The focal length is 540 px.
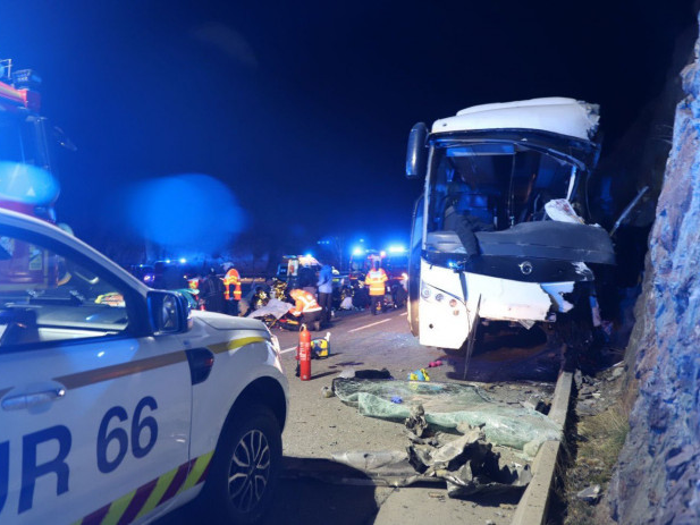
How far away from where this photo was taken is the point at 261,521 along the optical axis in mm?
3493

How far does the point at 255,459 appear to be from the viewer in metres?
3.48

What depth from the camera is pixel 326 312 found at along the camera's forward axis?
14816mm

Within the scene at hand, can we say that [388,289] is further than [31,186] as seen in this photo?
Yes

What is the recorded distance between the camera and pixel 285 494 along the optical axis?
4.11 metres

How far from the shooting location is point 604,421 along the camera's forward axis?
18.4 feet

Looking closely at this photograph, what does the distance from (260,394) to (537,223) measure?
195 inches

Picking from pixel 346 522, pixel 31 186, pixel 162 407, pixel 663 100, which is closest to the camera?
pixel 162 407

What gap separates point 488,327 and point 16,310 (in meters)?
7.60

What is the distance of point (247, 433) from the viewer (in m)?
3.39

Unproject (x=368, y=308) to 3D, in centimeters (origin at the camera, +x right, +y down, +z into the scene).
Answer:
(68, 172, 1984)

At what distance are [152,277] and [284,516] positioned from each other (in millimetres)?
13019

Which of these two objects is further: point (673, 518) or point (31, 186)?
point (31, 186)

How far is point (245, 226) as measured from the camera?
50780 mm

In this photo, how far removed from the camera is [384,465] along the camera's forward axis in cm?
440

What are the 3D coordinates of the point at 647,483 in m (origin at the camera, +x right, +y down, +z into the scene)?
(1.46, 1.08, 2.60)

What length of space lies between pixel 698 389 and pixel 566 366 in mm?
5862

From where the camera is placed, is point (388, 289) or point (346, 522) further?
point (388, 289)

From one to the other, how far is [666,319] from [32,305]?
11.4 feet

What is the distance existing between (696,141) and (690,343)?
1340mm

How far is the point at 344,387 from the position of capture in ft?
22.9

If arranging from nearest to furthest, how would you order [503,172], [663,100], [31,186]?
[31,186] < [503,172] < [663,100]

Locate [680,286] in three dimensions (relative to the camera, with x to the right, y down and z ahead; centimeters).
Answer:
(168, 12, 270)
